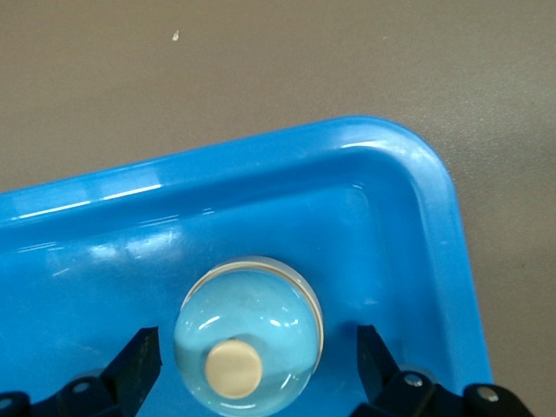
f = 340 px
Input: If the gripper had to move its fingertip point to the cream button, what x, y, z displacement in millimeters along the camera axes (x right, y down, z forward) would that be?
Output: [-5, -6, -49]
